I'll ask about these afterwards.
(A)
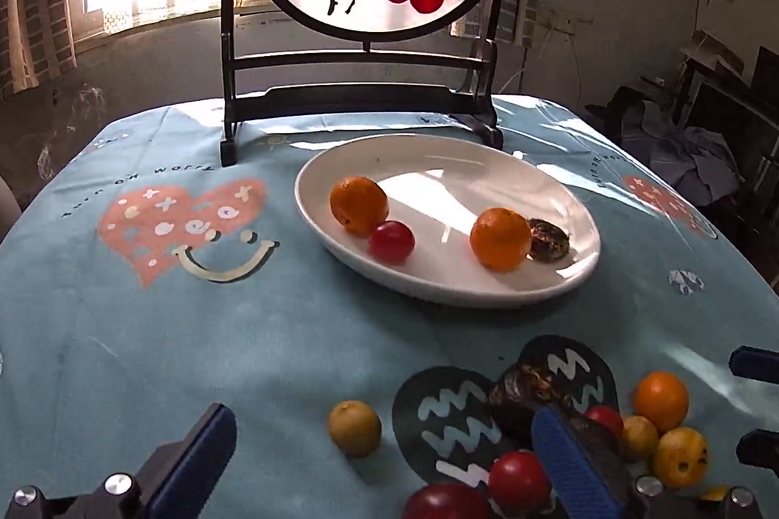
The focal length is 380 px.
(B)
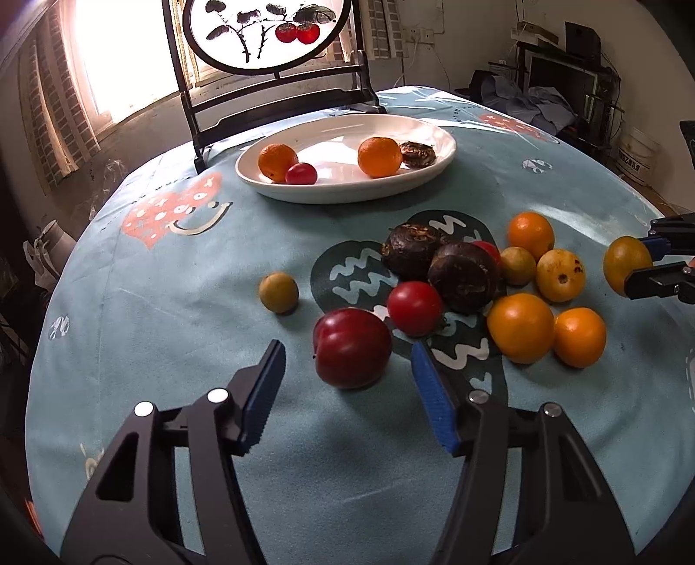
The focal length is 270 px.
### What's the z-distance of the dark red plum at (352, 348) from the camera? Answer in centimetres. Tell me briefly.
Around 11.0 centimetres.

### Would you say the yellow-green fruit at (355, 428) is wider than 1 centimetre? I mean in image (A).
yes

